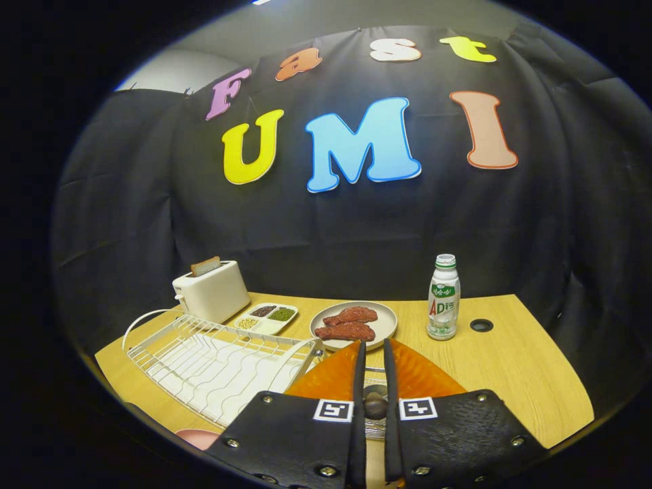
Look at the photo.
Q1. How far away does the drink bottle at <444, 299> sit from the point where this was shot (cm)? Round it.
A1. about 33 centimetres

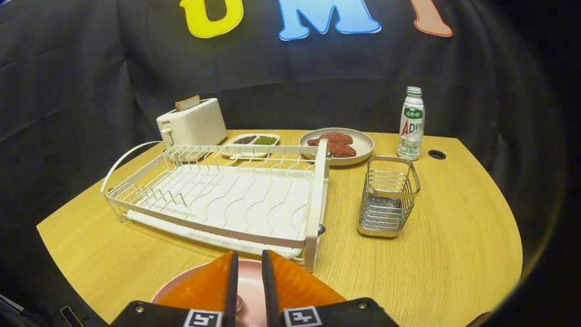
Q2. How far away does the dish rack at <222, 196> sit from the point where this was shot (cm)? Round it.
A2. about 38 centimetres

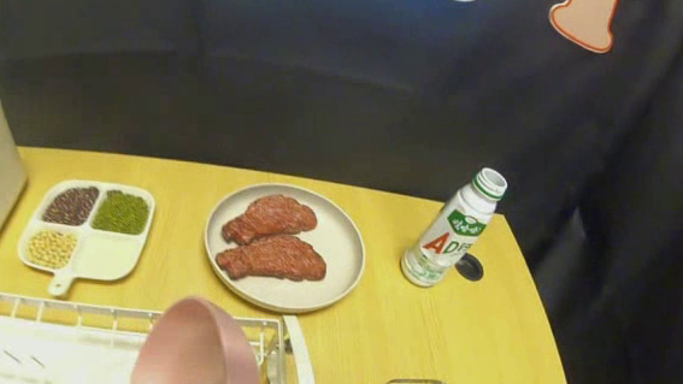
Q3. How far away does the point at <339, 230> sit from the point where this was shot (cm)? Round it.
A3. about 54 centimetres

